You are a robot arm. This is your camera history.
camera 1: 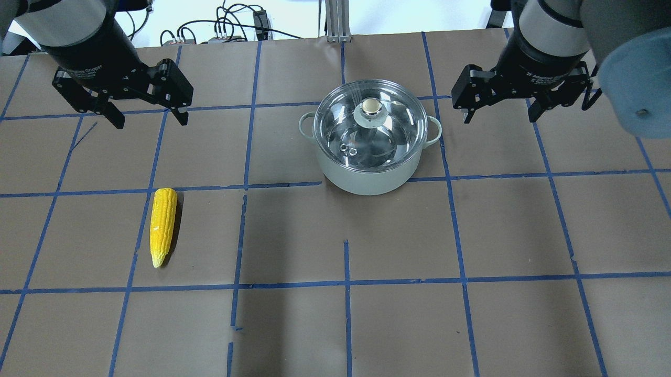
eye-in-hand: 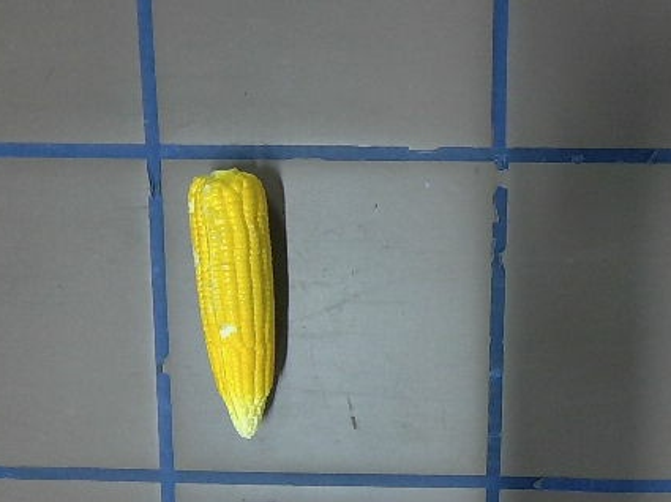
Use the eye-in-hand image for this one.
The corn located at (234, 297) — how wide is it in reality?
The estimated width of the corn located at (234, 297) is 4.7 cm.

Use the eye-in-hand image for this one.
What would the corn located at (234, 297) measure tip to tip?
The maximum extent of the corn located at (234, 297) is roughly 18.5 cm.

